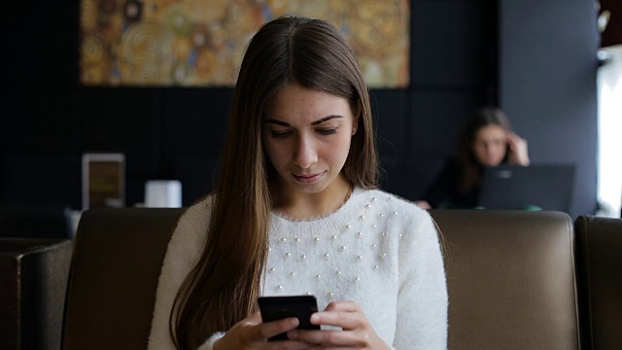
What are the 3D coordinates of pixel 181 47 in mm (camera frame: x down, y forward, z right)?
(-810, 4945, -823)

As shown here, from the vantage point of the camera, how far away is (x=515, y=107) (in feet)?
14.9

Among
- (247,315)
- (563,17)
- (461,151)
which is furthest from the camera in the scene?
(563,17)

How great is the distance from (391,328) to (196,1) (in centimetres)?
390

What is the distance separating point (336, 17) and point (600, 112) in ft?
5.51

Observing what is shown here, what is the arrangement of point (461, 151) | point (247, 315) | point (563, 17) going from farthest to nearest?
point (563, 17)
point (461, 151)
point (247, 315)

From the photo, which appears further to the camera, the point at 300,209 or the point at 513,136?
the point at 513,136

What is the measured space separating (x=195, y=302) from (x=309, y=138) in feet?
1.14

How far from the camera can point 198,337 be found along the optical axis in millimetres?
1377

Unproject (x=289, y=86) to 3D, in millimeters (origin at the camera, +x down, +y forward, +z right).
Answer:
(-152, 1336, -37)

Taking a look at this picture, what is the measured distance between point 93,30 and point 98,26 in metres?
0.04

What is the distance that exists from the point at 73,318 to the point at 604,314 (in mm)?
993

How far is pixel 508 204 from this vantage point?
109 inches

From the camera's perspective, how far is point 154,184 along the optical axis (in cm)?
370

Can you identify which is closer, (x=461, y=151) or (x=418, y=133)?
(x=461, y=151)

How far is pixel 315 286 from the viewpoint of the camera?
4.62ft

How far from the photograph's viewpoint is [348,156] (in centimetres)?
150

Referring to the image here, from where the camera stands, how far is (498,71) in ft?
15.1

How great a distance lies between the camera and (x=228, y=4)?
194 inches

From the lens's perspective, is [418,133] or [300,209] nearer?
[300,209]

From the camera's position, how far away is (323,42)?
1365 millimetres

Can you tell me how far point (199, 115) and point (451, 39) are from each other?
5.42 ft

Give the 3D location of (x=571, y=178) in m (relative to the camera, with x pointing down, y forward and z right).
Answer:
(0.01, 2.76, 0.92)
